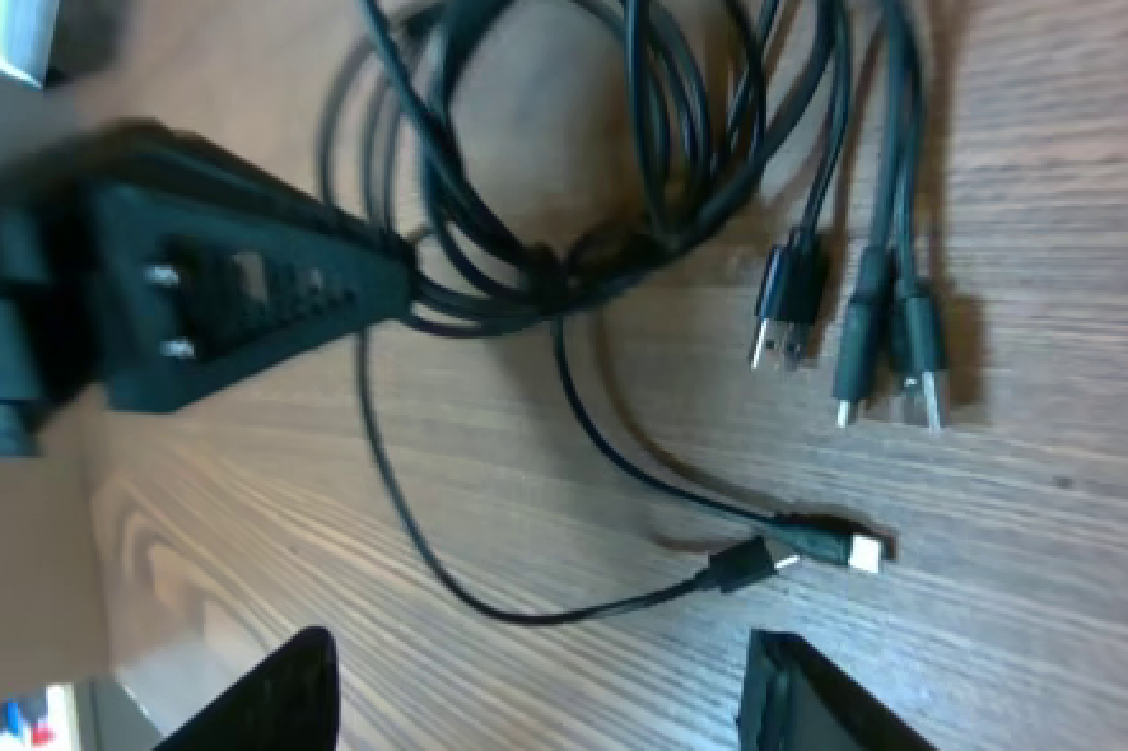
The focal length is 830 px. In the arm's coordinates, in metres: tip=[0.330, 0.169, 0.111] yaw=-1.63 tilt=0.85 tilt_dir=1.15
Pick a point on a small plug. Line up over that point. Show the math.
Small plug: pixel (798, 266)
Where the gripper would land: (970, 467)
Error right in the picture ≈ -0.039 m
Error up in the picture ≈ 0.042 m
Picture right, in the arm's axes = (cos(yaw), sin(yaw)) = (cos(-1.63), sin(-1.63)) = (-0.059, -0.998)
Picture up, in the arm's axes = (-sin(yaw), cos(yaw)) = (0.998, -0.059)
Move = error right × picture right + error up × picture up = -0.039 × (-0.059, -0.998) + 0.042 × (0.998, -0.059) = (0.044, 0.036) m
Target = tip + move = (0.330, 0.169) + (0.044, 0.036) = (0.374, 0.205) m
Distance to move = √(0.044² + 0.036²) = 0.057 m
Lined up before moving (within 0.02 m)? 0.057 ≥ 0.02, so no
